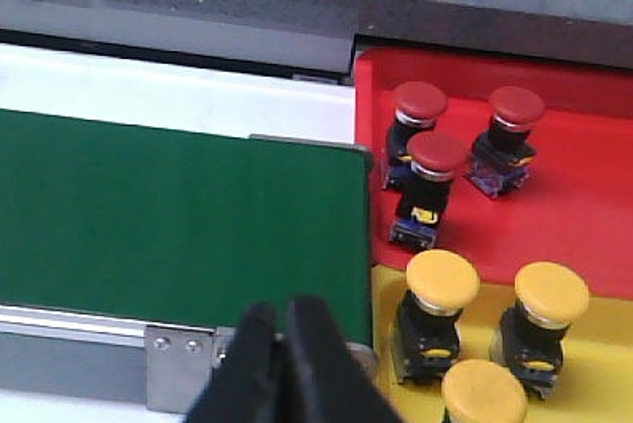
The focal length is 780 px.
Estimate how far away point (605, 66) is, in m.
0.641
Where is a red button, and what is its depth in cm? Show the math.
Location: (421, 101)
Endpoints: (396, 100), (447, 100)
Size in pixels = 447 - 396 = 51 px
True size ≈ 3.5 cm
Distance from the camera = focal length · true size / size in pixels = 780 · 3.5 / 51 = 53.5 cm
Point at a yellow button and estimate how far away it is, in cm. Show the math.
Location: (485, 398)
Endpoints: (444, 399), (525, 399)
Size in pixels = 525 - 444 = 81 px
True size ≈ 3.6 cm
Distance from the camera = focal length · true size / size in pixels = 780 · 3.6 / 81 = 34.7 cm
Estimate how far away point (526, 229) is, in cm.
54.9
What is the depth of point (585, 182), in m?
0.592
